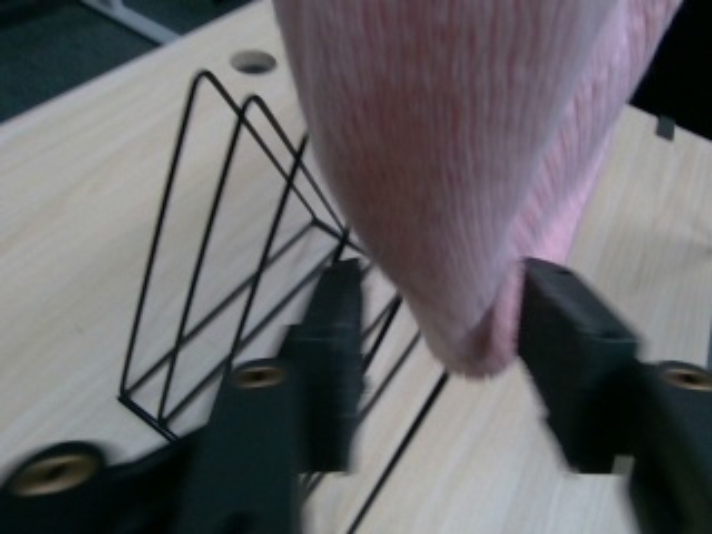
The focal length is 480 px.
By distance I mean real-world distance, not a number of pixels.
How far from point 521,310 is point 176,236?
33.7 centimetres

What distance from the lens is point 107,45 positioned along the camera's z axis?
1.672 m

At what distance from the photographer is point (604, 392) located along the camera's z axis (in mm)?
71

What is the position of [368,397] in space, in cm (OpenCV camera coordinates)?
(0.9, 8.7, 32.3)

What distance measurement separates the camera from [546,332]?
85 millimetres

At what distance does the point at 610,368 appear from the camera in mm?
69

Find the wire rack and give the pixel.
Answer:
[230,223]

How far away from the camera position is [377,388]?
326 millimetres

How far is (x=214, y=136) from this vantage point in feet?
1.508

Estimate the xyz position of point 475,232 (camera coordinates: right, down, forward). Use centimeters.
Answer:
(2.2, -0.6, 8.9)

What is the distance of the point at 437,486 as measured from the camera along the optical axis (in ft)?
0.957

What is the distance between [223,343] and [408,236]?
271 mm

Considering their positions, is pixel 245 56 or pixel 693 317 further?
pixel 245 56

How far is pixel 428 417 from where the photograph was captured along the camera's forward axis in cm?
31.7

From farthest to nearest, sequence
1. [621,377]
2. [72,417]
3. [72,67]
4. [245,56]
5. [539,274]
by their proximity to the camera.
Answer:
[72,67] → [245,56] → [72,417] → [539,274] → [621,377]

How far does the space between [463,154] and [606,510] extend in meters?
0.305

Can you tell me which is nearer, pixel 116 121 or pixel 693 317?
pixel 693 317

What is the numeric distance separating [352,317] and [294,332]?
0.011 meters
